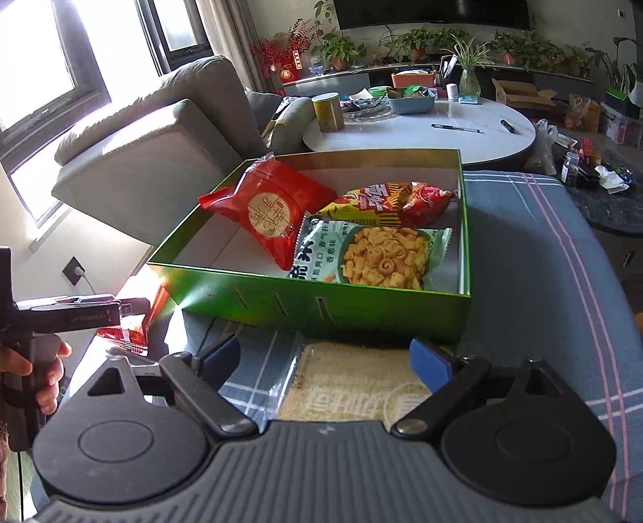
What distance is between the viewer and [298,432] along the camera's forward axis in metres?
0.054

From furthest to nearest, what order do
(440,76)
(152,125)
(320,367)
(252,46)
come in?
1. (252,46)
2. (440,76)
3. (152,125)
4. (320,367)

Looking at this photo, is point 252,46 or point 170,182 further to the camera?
point 252,46

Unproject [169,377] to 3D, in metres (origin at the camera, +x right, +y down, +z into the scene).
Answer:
(-0.045, 0.032, 0.074)

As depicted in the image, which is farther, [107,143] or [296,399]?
[107,143]

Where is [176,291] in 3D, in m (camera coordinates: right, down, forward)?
(-0.143, 0.023, 0.265)

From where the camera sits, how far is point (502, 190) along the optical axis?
0.319 m

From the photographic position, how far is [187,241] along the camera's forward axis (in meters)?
0.296

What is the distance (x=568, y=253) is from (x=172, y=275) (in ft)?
1.253

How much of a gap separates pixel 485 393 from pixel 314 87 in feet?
7.854

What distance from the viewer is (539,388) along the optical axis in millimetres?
68

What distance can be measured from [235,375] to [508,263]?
25.9 cm

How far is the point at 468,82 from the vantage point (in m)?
0.868

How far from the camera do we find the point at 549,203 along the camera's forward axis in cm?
28.4

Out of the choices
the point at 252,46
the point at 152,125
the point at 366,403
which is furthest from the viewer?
the point at 252,46

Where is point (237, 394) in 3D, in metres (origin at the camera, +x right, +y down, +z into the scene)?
(-0.068, 0.098, 0.211)

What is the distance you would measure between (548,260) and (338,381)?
22.5cm

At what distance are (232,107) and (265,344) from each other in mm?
512

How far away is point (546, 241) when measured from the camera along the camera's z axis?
0.802ft

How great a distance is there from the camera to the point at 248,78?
190.1 centimetres

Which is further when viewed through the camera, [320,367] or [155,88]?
[155,88]

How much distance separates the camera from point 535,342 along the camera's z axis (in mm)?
180

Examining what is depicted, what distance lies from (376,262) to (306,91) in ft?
7.443
